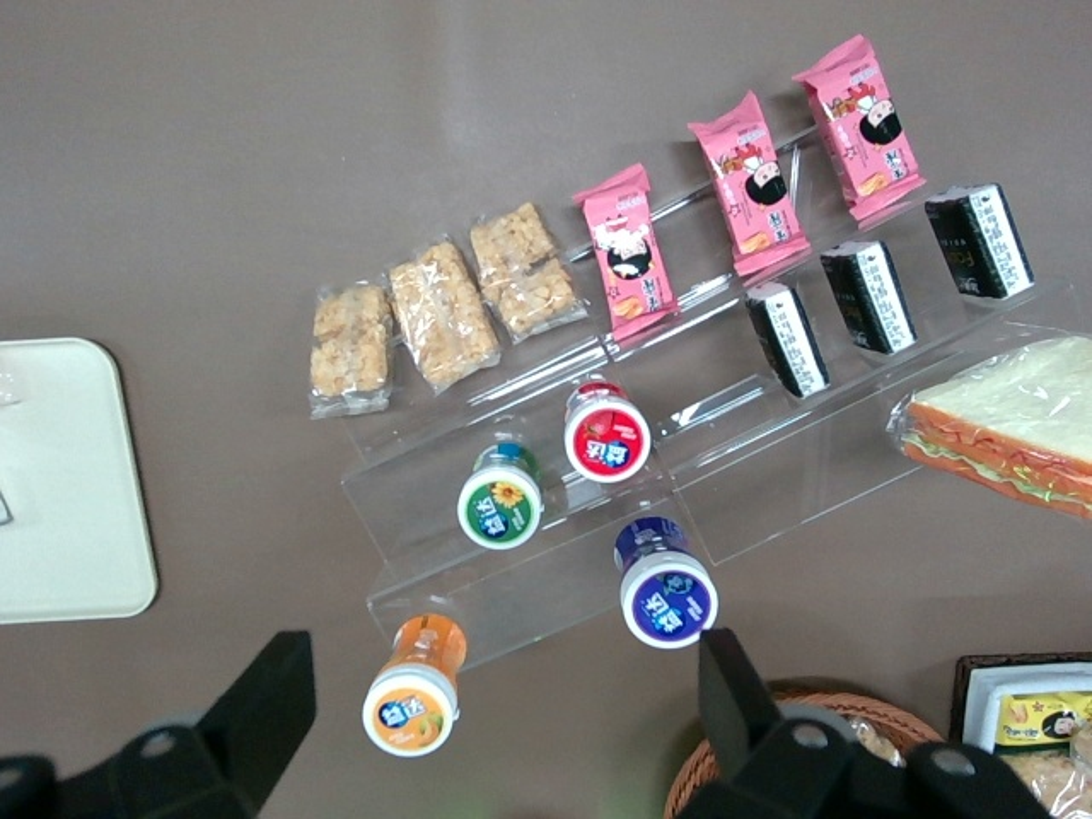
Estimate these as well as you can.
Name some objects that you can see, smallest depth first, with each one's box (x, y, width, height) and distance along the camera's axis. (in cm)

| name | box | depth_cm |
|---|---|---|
| wrapped sandwich | [892, 336, 200, 183] | 38.6 |
| orange gum bottle | [362, 613, 104, 145] | 38.8 |
| pink snack packet | [793, 34, 132, 188] | 47.9 |
| pink snack packet | [573, 164, 103, 177] | 49.3 |
| pink snack packet | [688, 92, 122, 183] | 49.5 |
| clear acrylic stepped stand | [343, 130, 740, 537] | 59.9 |
| white tray | [0, 338, 157, 285] | 61.3 |
| white tray | [962, 662, 130, 90] | 61.7 |
| yellow snack packet | [995, 691, 97, 61] | 61.8 |

